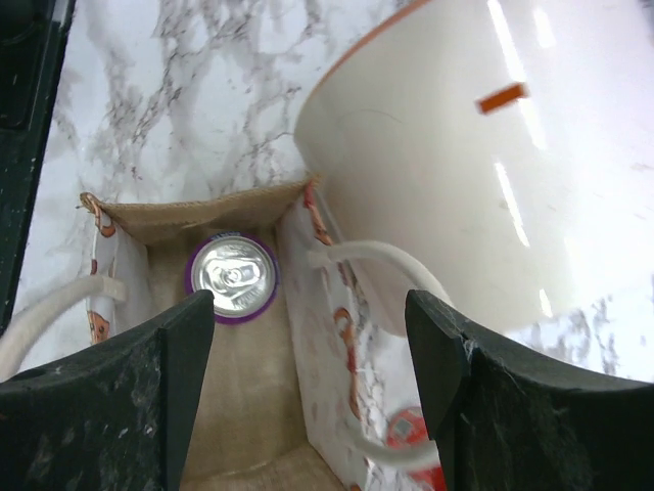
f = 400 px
Prompt: Would you say the cream cylinder @ <460, 153> lies more than 11 cm from where the camera is? Yes or no?
Response: yes

Prompt: Distance of the spot at pixel <453, 180> relative to the cream cylinder @ <460, 153>?
Response: 1.3 cm

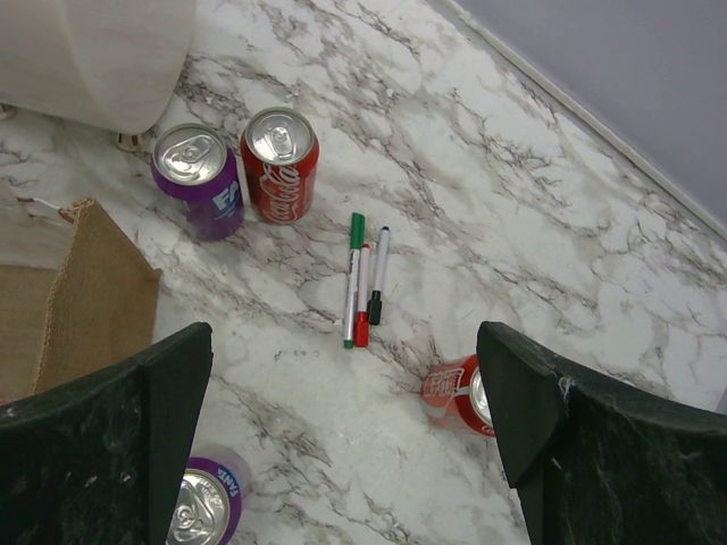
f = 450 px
Prompt: Would you say the tipped red can @ <461, 392> lies more than 40 cm from where the camera is? Yes or no?
Response: no

Prompt: Distance of the spot at pixel <333, 284> relative to the spot at pixel <303, 176>?
Response: 12.2 cm

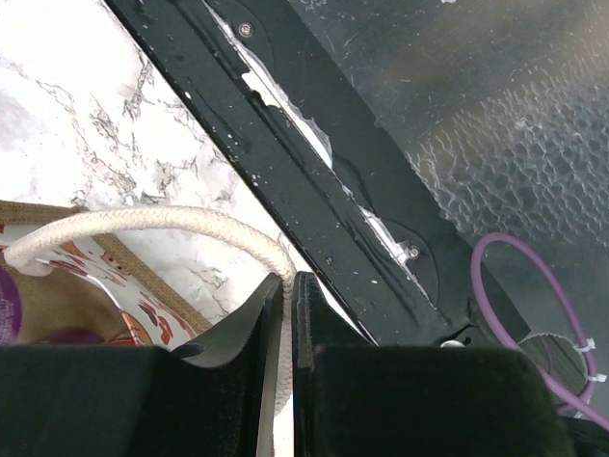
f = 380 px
Prompt: Would you say the spot at pixel <582, 293> lies more than 80 cm from where the camera is? Yes or no?
Response: no

Prompt: Distance of the spot at pixel <582, 293> relative to the spot at pixel <330, 108>?
Response: 30.2 cm

